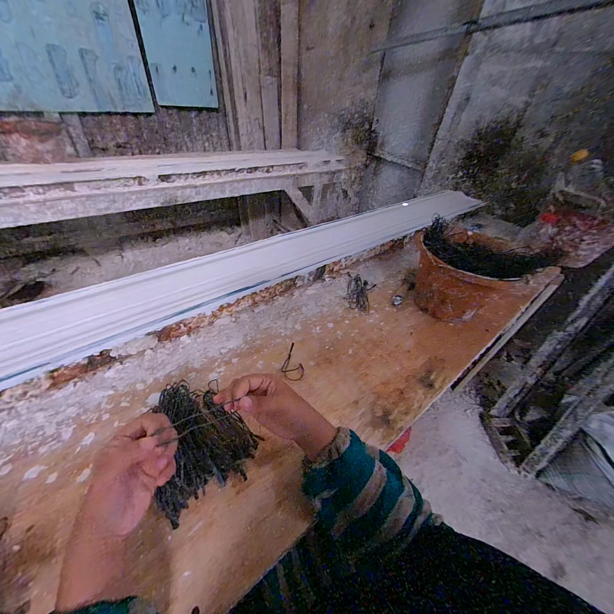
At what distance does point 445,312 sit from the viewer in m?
0.62

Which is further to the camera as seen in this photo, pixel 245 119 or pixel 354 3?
pixel 245 119

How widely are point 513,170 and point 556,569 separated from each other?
1534 mm

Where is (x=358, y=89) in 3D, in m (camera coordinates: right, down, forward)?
(0.350, -1.466, 1.773)

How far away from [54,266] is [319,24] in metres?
2.51

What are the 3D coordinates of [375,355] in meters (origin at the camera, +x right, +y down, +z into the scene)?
(0.146, 0.104, 0.558)

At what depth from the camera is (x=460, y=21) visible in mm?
1226

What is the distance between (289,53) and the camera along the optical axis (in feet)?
6.40

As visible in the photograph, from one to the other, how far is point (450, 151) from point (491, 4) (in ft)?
1.76

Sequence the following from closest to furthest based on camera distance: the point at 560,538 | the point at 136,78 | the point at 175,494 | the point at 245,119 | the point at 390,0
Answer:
the point at 175,494, the point at 560,538, the point at 390,0, the point at 136,78, the point at 245,119

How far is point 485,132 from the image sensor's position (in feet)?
4.29

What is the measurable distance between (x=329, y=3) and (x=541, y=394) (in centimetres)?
254.5

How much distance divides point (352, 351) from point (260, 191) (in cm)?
129.2

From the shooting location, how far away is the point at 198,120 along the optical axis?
202.1 cm

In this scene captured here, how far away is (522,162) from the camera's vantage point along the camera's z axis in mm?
1168

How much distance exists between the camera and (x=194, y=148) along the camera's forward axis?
6.937 feet

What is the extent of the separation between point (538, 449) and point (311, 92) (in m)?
2.65

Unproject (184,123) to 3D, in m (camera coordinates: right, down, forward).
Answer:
(-0.922, -1.378, 1.976)

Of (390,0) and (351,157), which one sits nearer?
(390,0)

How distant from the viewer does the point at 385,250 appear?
0.88 metres

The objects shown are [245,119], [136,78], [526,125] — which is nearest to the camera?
[526,125]

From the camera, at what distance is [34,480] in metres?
0.35

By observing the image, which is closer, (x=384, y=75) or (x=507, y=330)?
(x=507, y=330)
